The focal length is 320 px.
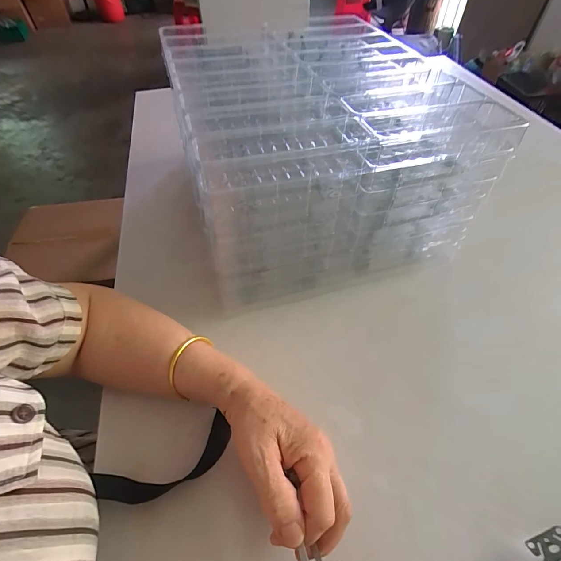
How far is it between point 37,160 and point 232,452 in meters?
2.51

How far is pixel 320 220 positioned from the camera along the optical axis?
360 mm

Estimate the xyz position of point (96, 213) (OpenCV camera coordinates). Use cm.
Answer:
(-58.0, -20.8, 102.5)

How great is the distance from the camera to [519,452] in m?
0.31

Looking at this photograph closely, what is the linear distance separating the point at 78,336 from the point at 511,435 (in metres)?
0.45

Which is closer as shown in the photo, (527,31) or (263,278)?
(263,278)

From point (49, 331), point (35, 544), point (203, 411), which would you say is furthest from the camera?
point (203, 411)

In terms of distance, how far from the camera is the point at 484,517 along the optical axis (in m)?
0.27

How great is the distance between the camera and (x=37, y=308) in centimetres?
28.3

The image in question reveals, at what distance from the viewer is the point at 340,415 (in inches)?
13.40

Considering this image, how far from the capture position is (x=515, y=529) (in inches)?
10.47

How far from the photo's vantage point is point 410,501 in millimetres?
287

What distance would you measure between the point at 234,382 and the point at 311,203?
19.4 centimetres

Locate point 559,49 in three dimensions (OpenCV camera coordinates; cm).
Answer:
(140.2, -115.5, 169.9)

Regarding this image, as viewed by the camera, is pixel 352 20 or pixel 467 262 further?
pixel 352 20

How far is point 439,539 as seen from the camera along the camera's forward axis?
0.870 ft

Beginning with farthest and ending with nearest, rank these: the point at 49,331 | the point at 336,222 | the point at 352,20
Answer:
the point at 352,20, the point at 336,222, the point at 49,331

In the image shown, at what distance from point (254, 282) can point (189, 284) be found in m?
0.12

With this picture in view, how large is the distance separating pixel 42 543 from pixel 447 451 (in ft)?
1.11

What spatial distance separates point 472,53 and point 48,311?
2655mm

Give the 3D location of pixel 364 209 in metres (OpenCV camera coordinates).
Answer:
(0.094, -0.079, 0.366)

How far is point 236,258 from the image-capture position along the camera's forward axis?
35.6cm

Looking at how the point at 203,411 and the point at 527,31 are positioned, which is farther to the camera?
the point at 527,31
